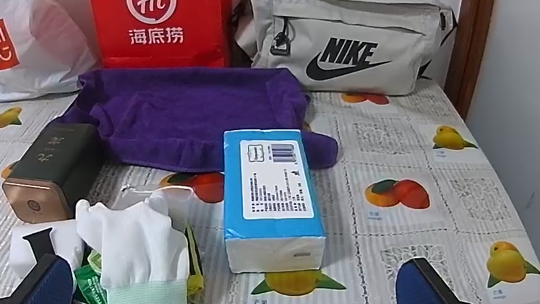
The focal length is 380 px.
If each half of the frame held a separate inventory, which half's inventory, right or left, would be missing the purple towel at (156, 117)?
right
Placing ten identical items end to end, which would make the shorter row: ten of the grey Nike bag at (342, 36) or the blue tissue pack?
the blue tissue pack
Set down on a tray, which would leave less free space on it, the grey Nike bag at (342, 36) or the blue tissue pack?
the grey Nike bag
